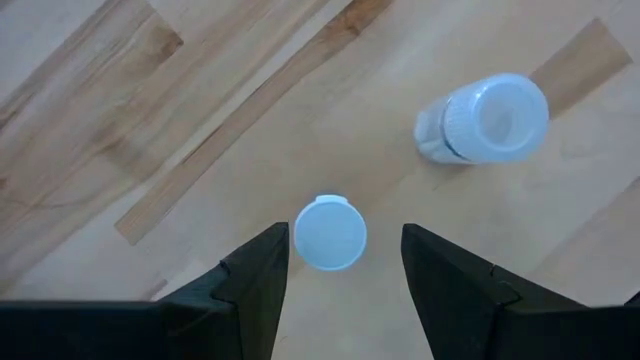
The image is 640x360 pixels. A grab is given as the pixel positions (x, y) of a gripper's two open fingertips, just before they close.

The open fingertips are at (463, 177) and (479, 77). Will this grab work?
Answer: Yes

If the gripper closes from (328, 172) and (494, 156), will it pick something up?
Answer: No

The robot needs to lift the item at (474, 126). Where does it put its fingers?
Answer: [[460, 65], [476, 185]]

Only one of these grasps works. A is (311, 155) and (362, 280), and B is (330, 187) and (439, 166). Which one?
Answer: A

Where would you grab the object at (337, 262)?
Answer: [[276, 227], [385, 215]]

